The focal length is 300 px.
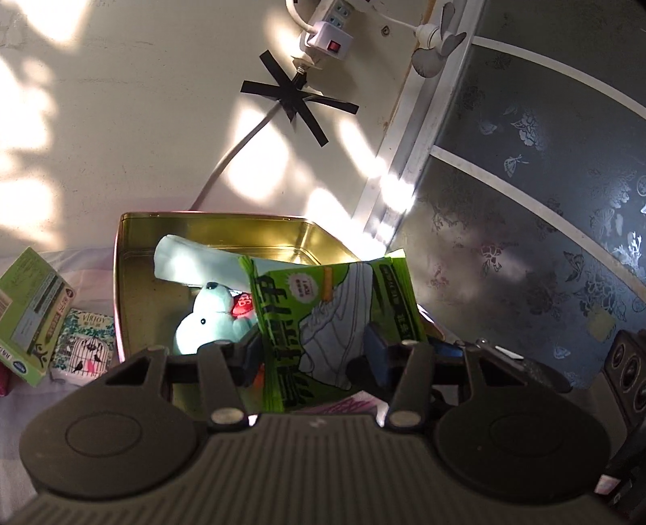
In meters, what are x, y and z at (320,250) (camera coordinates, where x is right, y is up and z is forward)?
(0.008, 0.016, 0.484)

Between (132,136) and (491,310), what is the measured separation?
2.150 ft

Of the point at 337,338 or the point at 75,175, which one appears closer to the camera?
the point at 337,338

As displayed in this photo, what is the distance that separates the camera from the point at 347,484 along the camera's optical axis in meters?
0.043

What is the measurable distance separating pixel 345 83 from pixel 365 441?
0.532 metres

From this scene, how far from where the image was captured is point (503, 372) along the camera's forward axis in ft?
0.250

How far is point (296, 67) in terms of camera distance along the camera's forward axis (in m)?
0.390

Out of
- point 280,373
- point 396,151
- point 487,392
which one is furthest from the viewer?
point 396,151

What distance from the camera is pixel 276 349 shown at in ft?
0.433

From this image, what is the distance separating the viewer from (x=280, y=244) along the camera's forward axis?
0.492 meters

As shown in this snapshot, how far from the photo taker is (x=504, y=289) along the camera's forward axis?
0.481m

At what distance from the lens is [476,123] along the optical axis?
484mm

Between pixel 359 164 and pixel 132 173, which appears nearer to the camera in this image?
pixel 132 173

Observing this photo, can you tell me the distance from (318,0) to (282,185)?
0.325 meters

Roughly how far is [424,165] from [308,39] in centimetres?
36.0

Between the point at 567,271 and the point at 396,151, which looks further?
the point at 396,151

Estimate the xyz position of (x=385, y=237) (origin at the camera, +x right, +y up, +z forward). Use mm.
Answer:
(157, 51, 668)

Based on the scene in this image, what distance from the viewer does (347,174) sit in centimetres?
59.1

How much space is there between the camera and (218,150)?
0.403 meters

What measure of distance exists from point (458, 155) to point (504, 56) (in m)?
0.244

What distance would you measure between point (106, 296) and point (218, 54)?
33.2 cm

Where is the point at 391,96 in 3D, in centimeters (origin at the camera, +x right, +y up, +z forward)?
(15.2, 33.2, 53.6)

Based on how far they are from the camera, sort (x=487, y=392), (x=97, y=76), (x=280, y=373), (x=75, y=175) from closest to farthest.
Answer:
1. (x=487, y=392)
2. (x=280, y=373)
3. (x=97, y=76)
4. (x=75, y=175)
